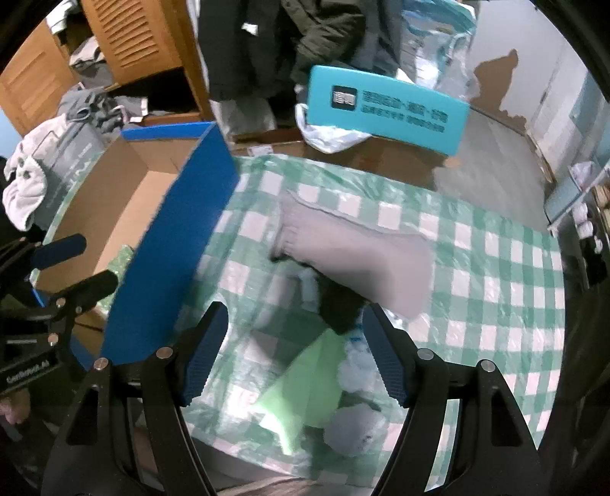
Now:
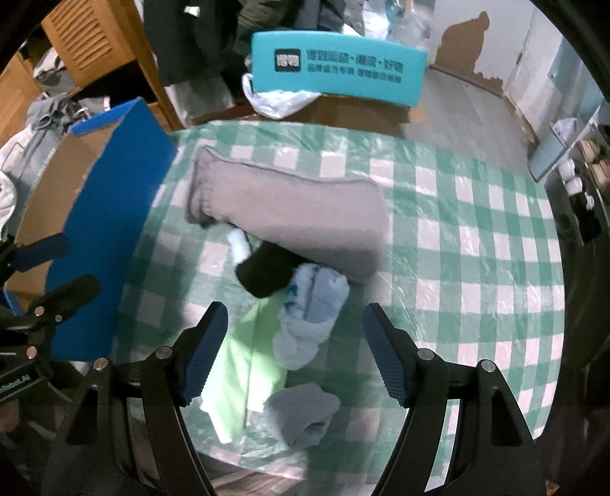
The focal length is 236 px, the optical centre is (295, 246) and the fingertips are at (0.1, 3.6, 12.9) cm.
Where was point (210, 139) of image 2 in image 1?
[277, 174]
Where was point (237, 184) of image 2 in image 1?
[318, 231]
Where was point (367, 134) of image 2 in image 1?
[419, 189]
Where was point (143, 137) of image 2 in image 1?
[214, 162]
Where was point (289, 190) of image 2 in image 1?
[360, 239]
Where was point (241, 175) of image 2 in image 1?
[321, 222]
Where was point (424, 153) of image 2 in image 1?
[464, 210]
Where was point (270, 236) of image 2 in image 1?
[339, 278]
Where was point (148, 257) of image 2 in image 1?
[213, 282]
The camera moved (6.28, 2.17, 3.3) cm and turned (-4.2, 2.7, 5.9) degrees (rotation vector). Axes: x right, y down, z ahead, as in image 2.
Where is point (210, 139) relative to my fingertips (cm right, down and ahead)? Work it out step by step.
Same point in image 1: (277, 174)
Lens distortion: too large to triangulate
Depth ≈ 28.3 cm
Right of the camera ≈ -11.6 cm
Down from the camera ≈ -14.5 cm
Offset = (right, down, depth) - fingertips = (-11.6, -14.5, 28.3) - (0.1, 3.6, 12.9) = (-11.7, -18.1, 15.4) cm
Between the fingers? no
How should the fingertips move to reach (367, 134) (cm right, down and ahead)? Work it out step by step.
Same point in image 1: (419, 189)
Lens distortion: too large to triangulate
Depth ≈ 26.4 cm
Right of the camera ≈ 9.2 cm
Down from the camera ≈ -14.2 cm
Offset = (right, down, depth) - fingertips = (9.2, -14.2, 26.4) - (0.1, 3.6, 12.9) = (9.1, -17.8, 13.5) cm
Between the fingers? no
